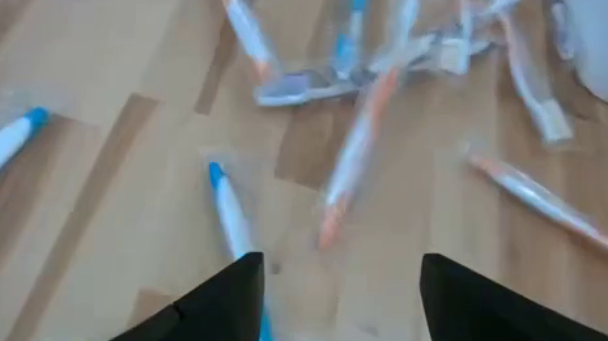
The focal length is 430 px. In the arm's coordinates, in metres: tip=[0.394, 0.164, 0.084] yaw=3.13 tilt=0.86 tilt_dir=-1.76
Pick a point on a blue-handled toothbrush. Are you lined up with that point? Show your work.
Blue-handled toothbrush: at (236, 226)
Where the gripper would land if lowered vertically: (283, 335)
Error right in the image ≈ -0.026 m
Error up in the image ≈ 0.048 m
Image right, in the arm's axes = (cos(yaw), sin(yaw)) = (cos(3.13), sin(3.13)) = (-1.000, 0.012)
Image up, in the arm's axes = (-sin(yaw), cos(yaw)) = (-0.012, -1.000)
Move = error right × image right + error up × image up = -0.026 × (-1.000, 0.012) + 0.048 × (-0.012, -1.000) = (0.025, -0.048) m
Target = tip + move = (0.394, 0.164) + (0.025, -0.048) = (0.419, 0.116) m
Length of the move = √(0.025² + (-0.048)²) = 0.054 m
Lined up (within 0.02 m)? 0.054 ≥ 0.02, so no
